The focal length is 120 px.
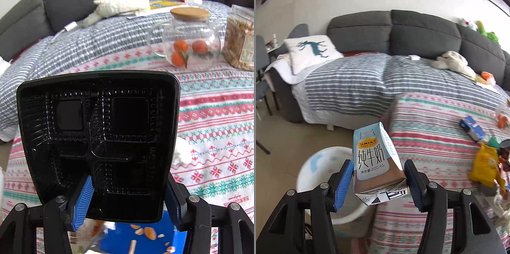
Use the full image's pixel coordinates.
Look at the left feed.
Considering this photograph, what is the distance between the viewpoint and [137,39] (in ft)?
1.180

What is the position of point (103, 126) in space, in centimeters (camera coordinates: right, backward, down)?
(-1.7, -9.8, 0.0)

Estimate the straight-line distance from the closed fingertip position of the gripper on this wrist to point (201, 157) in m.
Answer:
0.114

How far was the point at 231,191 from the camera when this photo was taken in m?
0.138

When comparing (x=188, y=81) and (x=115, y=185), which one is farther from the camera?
(x=188, y=81)

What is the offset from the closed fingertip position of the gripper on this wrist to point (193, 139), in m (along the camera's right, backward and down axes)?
(0.096, -0.066, -0.022)

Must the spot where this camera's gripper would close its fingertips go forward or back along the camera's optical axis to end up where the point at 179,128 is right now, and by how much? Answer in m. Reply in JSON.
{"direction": "forward", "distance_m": 0.081}

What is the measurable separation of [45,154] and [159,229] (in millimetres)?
142

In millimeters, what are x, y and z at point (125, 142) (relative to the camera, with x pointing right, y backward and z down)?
(-1, -100, 11)

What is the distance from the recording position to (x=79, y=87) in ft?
0.298

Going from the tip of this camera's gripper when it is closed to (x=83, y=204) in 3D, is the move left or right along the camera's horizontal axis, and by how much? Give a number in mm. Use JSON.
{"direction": "left", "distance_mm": 30}

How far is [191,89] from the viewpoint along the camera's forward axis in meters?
0.245

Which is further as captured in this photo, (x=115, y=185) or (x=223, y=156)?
(x=223, y=156)

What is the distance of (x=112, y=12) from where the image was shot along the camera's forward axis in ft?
1.447

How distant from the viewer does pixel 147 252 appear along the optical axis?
113 mm

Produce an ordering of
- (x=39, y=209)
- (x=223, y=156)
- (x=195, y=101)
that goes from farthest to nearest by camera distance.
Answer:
(x=195, y=101) → (x=223, y=156) → (x=39, y=209)

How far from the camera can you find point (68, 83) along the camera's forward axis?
0.275ft

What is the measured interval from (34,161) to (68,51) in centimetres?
42.6

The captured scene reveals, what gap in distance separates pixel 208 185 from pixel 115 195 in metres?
0.123

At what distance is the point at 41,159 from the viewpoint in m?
0.104

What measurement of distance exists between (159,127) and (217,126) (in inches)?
6.21

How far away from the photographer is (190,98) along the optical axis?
0.767 feet

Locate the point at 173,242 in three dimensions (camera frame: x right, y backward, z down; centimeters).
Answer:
(5.2, -11.2, 12.8)

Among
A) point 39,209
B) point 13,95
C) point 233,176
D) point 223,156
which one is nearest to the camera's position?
point 39,209

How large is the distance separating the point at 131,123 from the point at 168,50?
10.34 inches

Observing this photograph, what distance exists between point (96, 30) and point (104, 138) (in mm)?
454

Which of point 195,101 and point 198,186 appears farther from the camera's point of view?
point 195,101
